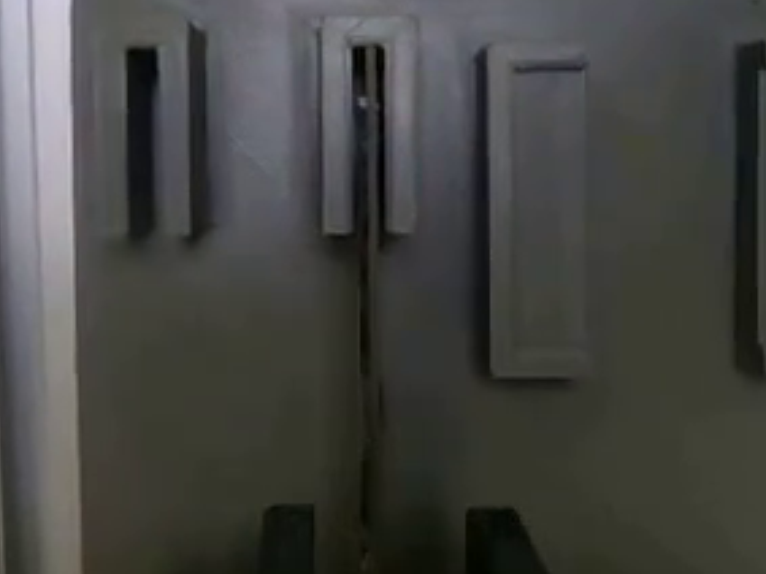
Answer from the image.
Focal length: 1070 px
How wide should I open the fingers to get around the grey holder block @ (x=534, y=79)?
1.7 cm.
How far would I have to move to get from the grey holder plate @ (x=707, y=323) to the grey holder block @ (x=534, y=79) in a straight line?
5.5 cm.
wondering how long the grey holder block @ (x=534, y=79) is
5.8 cm.
